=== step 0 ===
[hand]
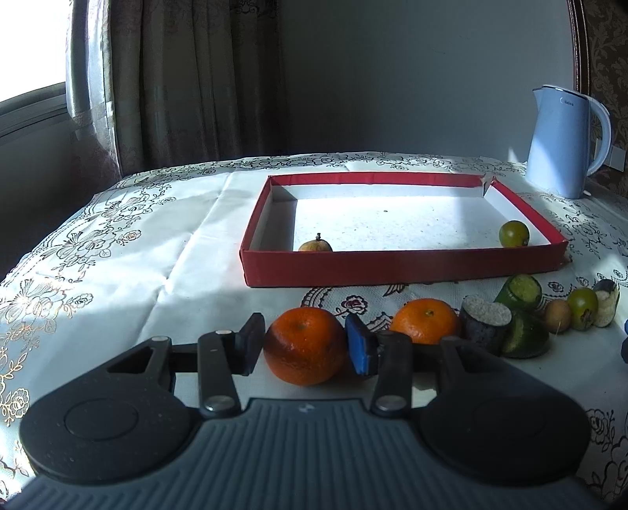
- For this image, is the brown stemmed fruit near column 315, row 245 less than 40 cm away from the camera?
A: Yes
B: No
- A
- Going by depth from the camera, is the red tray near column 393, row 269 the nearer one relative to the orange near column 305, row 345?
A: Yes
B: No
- B
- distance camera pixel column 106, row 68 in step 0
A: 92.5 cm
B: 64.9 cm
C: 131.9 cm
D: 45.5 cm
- D
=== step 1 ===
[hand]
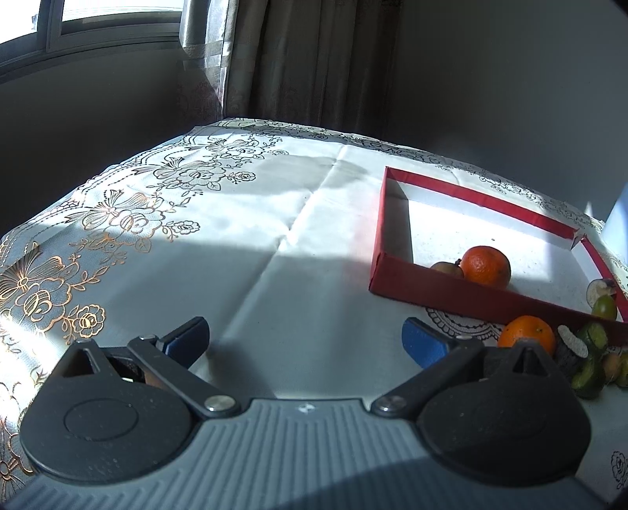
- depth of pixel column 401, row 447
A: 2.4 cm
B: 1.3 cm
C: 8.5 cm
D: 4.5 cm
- D
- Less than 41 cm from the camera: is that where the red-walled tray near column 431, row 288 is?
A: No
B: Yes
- B
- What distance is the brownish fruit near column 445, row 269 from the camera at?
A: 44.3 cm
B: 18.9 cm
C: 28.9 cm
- B
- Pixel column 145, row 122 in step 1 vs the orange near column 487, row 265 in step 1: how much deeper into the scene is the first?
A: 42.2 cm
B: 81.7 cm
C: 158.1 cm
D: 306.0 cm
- A
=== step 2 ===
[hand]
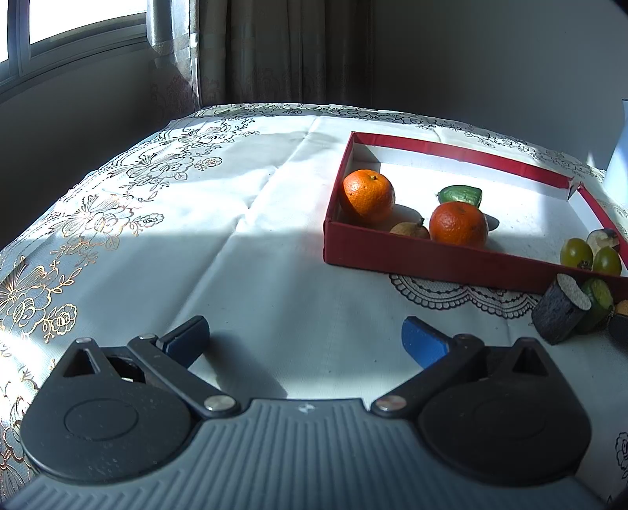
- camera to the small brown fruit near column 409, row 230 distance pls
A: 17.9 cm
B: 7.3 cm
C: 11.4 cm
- A
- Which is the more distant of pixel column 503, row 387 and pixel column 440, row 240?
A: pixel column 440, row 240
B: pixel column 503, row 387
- A
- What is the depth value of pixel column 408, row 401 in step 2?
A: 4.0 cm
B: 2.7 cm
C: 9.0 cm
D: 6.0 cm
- D
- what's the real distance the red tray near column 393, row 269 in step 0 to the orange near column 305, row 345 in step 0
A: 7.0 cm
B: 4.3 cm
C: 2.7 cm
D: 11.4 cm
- D
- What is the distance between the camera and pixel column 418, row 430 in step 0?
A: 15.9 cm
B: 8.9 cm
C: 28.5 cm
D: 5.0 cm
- D
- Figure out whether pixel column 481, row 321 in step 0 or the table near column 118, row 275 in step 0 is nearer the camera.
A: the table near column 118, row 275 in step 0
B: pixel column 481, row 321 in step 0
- B
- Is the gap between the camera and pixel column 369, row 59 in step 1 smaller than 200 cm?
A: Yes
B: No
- A
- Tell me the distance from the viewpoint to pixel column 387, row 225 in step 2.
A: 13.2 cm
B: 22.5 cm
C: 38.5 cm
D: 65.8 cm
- B
